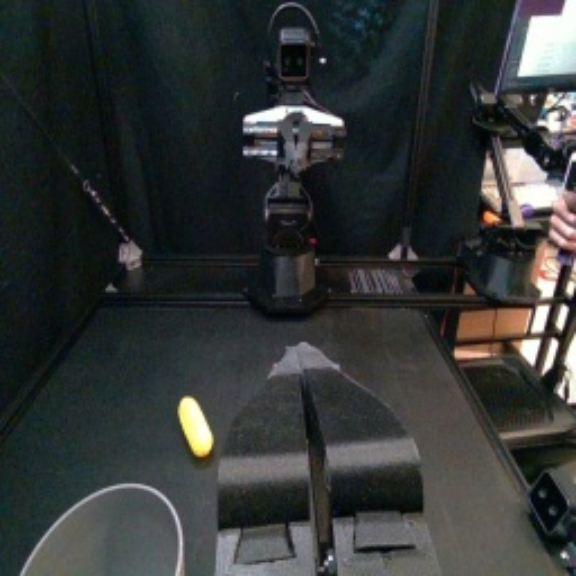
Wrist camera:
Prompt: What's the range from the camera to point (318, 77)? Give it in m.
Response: 0.976 m

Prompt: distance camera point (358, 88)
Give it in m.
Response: 0.979 m

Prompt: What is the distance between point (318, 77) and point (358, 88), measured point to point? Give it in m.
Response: 0.116 m

